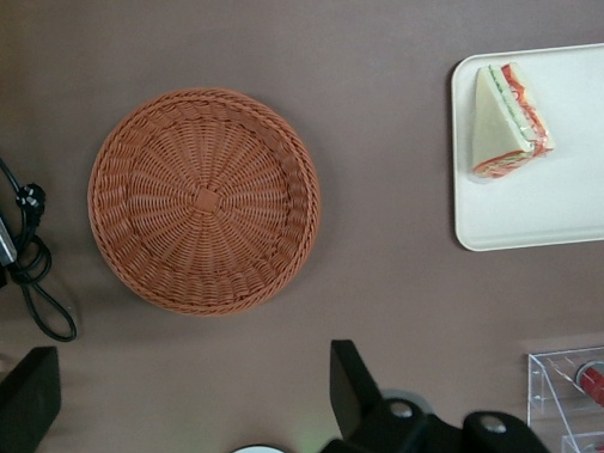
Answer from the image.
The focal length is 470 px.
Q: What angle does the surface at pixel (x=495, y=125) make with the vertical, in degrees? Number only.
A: 6
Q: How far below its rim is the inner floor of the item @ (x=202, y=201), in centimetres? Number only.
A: 4.3
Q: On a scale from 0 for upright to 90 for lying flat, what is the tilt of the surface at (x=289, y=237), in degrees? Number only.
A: 41
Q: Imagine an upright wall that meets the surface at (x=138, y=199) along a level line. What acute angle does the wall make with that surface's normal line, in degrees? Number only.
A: 9
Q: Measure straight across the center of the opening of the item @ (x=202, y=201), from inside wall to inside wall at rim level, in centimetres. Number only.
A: 27.5
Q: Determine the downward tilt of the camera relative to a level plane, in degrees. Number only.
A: 75
